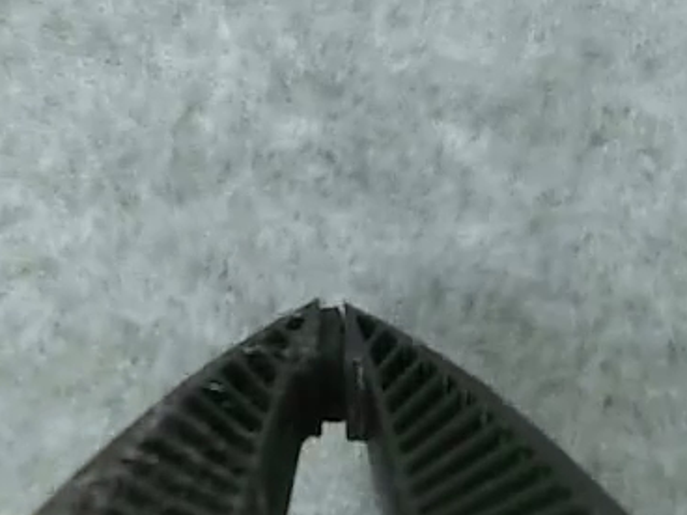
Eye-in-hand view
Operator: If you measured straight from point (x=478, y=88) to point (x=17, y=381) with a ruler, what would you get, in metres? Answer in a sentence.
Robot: From point (x=478, y=88) to point (x=17, y=381) it is 0.095 m.
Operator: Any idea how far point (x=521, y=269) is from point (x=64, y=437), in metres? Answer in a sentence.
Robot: The distance separating point (x=521, y=269) and point (x=64, y=437) is roughly 0.083 m.
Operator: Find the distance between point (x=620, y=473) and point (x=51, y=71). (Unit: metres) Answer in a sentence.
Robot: The distance of point (x=620, y=473) from point (x=51, y=71) is about 0.122 m.
